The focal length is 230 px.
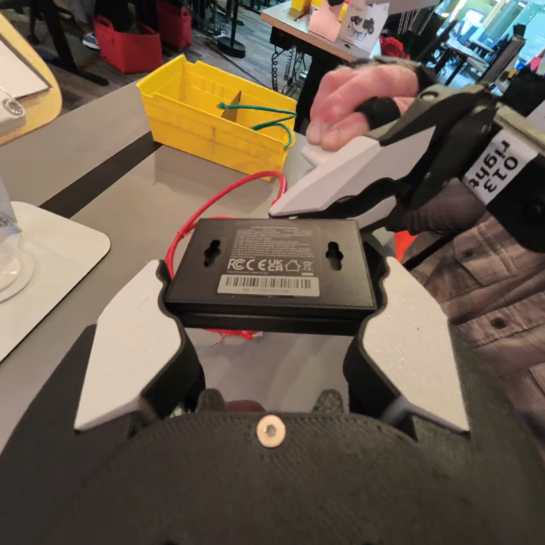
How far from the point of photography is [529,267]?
0.254m

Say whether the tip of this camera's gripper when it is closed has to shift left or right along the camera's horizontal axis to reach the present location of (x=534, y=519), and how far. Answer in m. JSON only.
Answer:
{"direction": "right", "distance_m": 0.047}

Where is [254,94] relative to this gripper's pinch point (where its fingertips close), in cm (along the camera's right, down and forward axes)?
(-4.4, -42.3, 41.3)

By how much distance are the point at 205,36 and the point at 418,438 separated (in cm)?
451.3

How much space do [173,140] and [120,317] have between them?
0.522 meters

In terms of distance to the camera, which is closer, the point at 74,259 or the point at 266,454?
the point at 266,454

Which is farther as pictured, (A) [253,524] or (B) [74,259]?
(B) [74,259]

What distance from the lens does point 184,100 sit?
57.6 cm

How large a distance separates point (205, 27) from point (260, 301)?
4.337m

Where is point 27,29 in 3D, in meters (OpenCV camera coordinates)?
(-2.105, -2.081, 1.961)

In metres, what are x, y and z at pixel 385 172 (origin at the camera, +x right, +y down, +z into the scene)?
(0.065, -0.058, 0.131)

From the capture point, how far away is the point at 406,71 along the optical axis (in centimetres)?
14.5

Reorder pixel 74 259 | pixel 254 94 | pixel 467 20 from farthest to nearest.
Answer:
pixel 467 20 → pixel 254 94 → pixel 74 259

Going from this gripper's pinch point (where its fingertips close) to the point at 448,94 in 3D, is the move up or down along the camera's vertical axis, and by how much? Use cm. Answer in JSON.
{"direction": "up", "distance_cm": 8.0}

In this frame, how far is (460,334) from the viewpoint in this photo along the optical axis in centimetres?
7.6

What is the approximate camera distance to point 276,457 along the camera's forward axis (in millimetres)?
45

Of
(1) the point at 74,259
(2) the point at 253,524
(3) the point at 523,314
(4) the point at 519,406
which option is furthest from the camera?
(1) the point at 74,259

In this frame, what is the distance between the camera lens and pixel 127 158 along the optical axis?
1.466 feet

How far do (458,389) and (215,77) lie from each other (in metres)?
0.713

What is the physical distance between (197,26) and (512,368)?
15.571 ft

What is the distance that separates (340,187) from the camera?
0.121 m

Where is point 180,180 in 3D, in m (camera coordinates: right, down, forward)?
(-0.182, -0.182, 0.454)

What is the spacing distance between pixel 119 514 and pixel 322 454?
0.037 m

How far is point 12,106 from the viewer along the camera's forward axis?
19.7 cm

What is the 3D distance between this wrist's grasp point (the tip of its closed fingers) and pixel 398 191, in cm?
10.5

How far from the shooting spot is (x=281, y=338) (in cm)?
33.7
